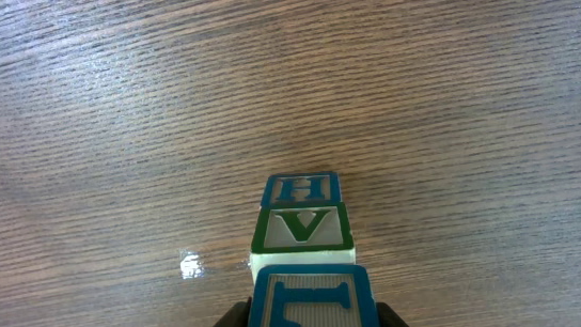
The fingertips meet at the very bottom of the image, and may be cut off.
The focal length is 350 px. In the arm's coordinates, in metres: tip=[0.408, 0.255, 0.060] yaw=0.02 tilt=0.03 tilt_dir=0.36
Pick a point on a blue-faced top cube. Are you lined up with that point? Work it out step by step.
Blue-faced top cube: at (295, 190)
Where the gripper would land: (307, 206)
Gap right in the image ≈ -0.005 m
Gap up in the image ≈ 0.016 m
Image right, in the arm's axes = (cos(yaw), sin(yaw)) = (cos(0.02), sin(0.02)) = (1.000, 0.020)
Image up, in the arm's axes = (-sin(yaw), cos(yaw)) = (-0.020, 1.000)
Move = gap right × image right + gap up × image up = -0.005 × (1.000, 0.020) + 0.016 × (-0.020, 1.000) = (-0.005, 0.016) m
New position = tip + move = (0.408, 0.255) + (-0.005, 0.016) = (0.403, 0.271) m
Length of the move = √((-0.005)² + 0.016²) = 0.017 m
Lined up (within 0.02 m)? 0.017 < 0.02, so yes
